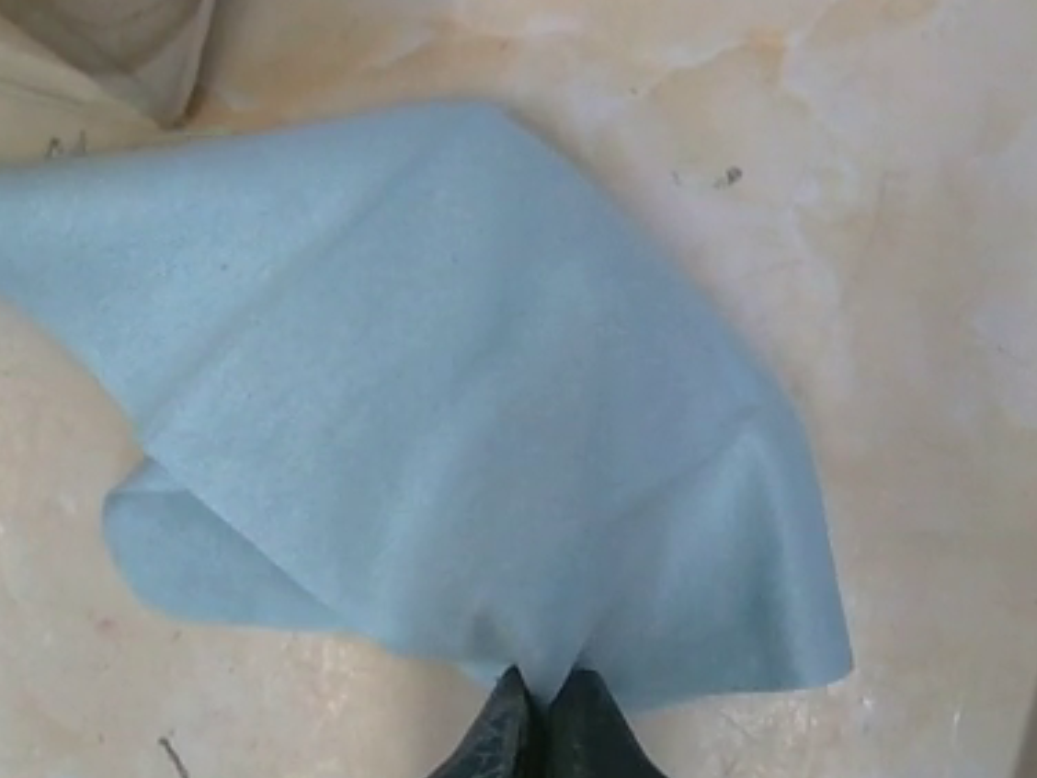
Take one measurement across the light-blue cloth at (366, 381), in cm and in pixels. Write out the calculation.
True size ≈ 6.9 cm
Endpoints: (329, 124), (406, 651)
Size in pixels = √((406 − 329)² + (651 − 124)²) = 533 px
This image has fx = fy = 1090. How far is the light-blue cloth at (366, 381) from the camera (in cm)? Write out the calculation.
Distance = focal length × true size ÷ size in pixels = 1090 × 6.9 ÷ 533 = 14.1 cm
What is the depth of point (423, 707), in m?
0.152
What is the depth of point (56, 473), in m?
0.145
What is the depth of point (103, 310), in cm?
13.8
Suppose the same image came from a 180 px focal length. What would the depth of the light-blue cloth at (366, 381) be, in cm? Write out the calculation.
Distance = focal length × true size ÷ size in pixels = 180 × 6.9 ÷ 533 = 2.3 cm
